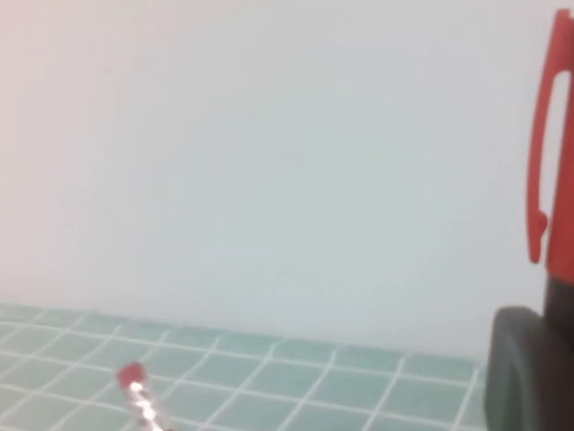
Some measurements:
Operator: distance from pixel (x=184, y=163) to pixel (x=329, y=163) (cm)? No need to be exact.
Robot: 12
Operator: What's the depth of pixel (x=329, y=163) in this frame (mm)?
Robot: 493
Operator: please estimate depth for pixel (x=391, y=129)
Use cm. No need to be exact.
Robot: 47
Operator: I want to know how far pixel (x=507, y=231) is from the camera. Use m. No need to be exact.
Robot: 0.46
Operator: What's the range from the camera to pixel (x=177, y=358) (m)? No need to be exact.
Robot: 0.55
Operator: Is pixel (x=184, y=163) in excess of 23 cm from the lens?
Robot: yes
